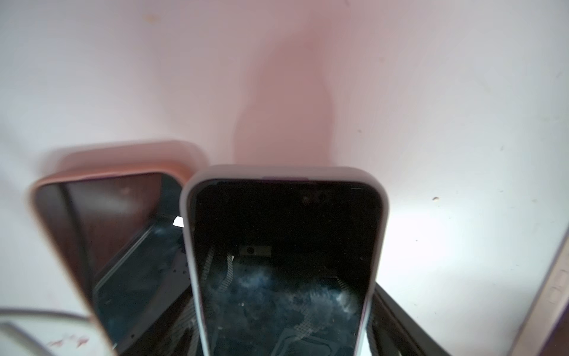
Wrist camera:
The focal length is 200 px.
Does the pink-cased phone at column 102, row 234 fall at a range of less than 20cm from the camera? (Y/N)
Y
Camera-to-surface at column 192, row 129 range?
About 9.5cm
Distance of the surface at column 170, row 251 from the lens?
About 10.6cm
